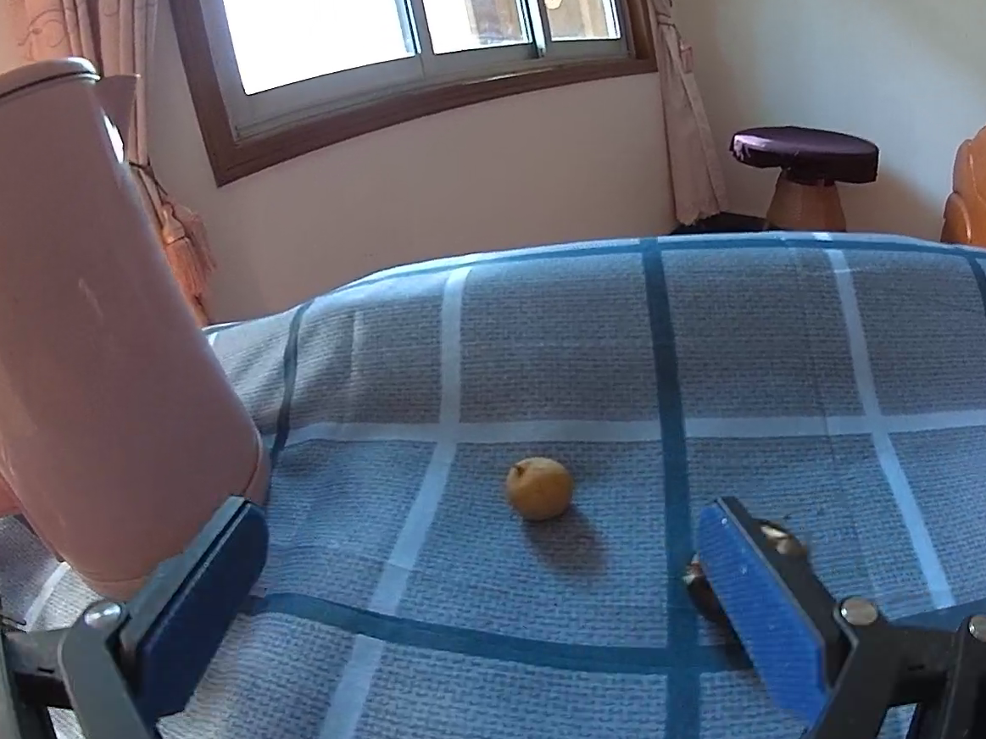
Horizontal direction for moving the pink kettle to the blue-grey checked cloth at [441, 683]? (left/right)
right
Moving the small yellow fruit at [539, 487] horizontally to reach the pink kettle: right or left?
left
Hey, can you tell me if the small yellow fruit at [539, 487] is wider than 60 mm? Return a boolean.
false
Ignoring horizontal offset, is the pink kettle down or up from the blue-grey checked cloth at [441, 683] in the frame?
up
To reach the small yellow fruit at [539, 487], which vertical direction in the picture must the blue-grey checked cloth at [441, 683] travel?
up
